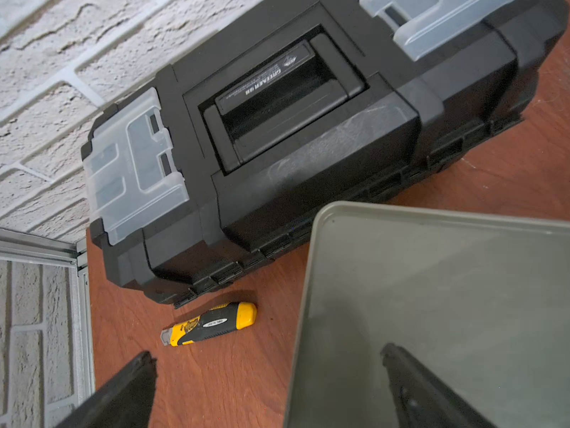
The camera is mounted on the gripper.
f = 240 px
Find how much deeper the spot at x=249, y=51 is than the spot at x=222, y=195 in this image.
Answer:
Approx. 0.033 m.
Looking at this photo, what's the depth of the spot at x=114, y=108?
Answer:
Approx. 0.246 m.
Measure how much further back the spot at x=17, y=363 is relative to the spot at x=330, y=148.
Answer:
Approx. 0.163 m.
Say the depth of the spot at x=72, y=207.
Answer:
Approx. 0.406 m.
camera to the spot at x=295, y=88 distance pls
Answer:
Approx. 0.214 m.
